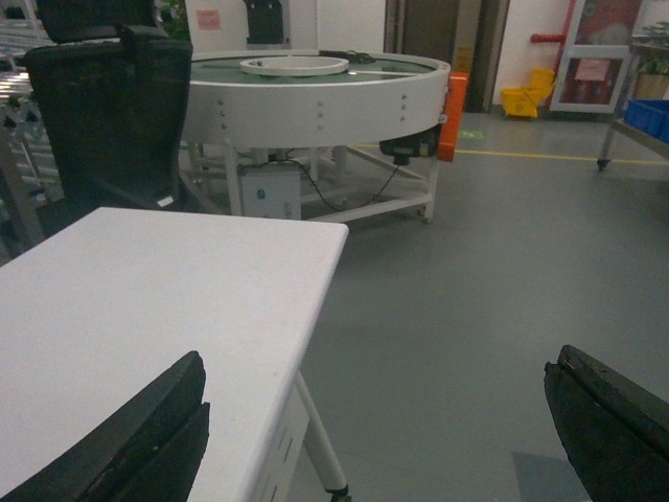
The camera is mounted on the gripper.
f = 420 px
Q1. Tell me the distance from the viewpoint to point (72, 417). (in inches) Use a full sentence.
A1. The estimated depth of point (72, 417) from the camera is 15.7 in.

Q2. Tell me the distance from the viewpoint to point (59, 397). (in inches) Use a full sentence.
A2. The estimated depth of point (59, 397) from the camera is 16.5 in.

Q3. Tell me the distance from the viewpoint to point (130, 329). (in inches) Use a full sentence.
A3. The estimated depth of point (130, 329) from the camera is 20.1 in.

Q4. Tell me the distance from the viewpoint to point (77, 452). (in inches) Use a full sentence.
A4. The estimated depth of point (77, 452) from the camera is 2.7 in.

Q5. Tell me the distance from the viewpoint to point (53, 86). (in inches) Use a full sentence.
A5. The estimated depth of point (53, 86) from the camera is 39.7 in.

